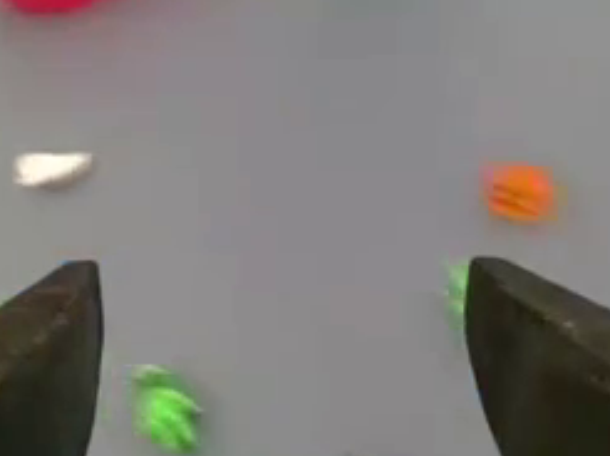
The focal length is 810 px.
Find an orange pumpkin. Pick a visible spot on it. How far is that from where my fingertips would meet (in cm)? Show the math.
Where the fingertips would meet: pixel (279, 314), depth ≈ 10.9 cm
Orange pumpkin: pixel (521, 197), depth ≈ 30.2 cm
Forward = object depth − fingertip depth = 30.2 − 10.9 = 19.3 cm
Right of the fingertips ≈ 11.0 cm
Down from the fingertips ≈ -1.1 cm
Total distance = √(forward² + right² + down²) = √(19.3² + 11.0² + (-1.1)²) = 22.2 cm
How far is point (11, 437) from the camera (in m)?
0.071
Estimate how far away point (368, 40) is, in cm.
37.5
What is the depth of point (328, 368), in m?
0.291
